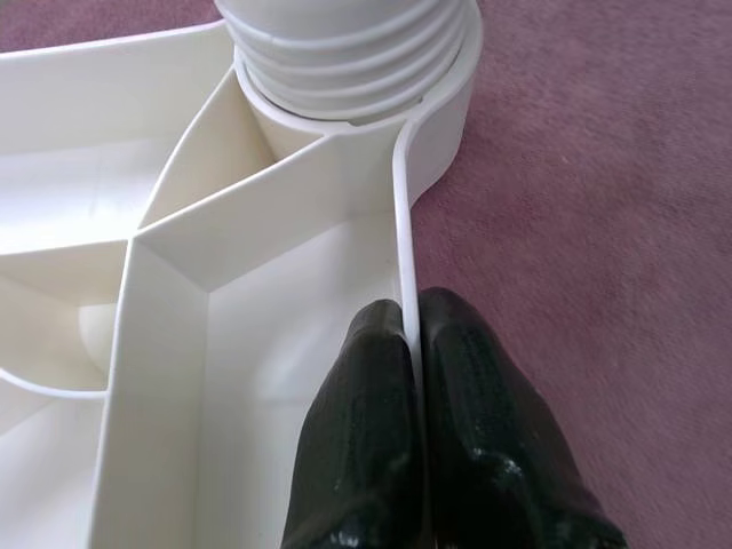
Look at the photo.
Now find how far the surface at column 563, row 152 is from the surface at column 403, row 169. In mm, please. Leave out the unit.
79
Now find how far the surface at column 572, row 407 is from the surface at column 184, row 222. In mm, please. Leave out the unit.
118
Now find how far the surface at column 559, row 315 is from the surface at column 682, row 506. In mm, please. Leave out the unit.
55
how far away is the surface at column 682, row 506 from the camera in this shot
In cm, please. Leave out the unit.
11.5
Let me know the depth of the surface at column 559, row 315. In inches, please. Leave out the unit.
5.4
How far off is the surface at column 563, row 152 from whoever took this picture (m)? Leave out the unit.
0.158
